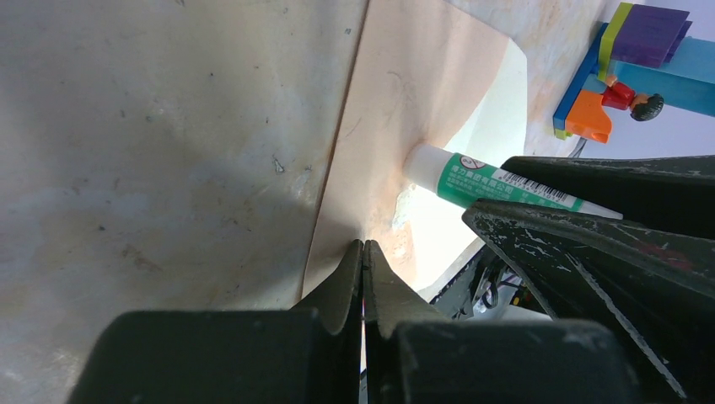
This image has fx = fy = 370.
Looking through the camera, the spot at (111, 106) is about 0.06m away.
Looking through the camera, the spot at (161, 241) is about 0.08m away.
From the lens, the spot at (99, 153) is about 0.06m away.
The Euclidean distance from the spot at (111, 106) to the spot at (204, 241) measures 0.04m.
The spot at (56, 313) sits 0.07m from the camera.
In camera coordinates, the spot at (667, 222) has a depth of 0.11m.
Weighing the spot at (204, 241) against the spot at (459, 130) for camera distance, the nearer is the spot at (204, 241).
